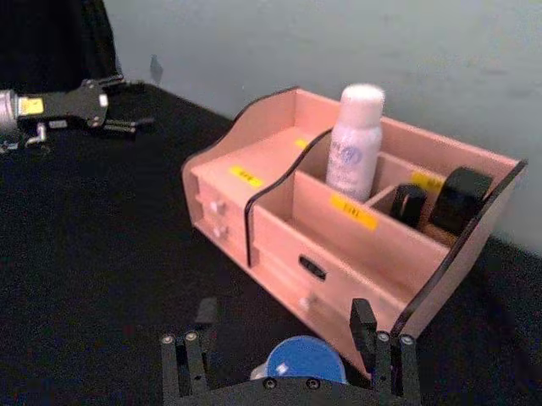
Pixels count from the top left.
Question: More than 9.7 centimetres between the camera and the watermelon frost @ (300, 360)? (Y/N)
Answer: Y

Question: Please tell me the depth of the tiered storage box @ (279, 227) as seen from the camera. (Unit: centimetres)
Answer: 29.9

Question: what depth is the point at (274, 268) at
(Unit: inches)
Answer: 13.6

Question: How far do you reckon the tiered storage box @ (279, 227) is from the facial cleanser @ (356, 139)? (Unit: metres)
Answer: 0.101

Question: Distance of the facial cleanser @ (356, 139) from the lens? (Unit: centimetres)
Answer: 28.3

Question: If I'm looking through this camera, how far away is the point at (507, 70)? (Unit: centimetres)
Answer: 34.3

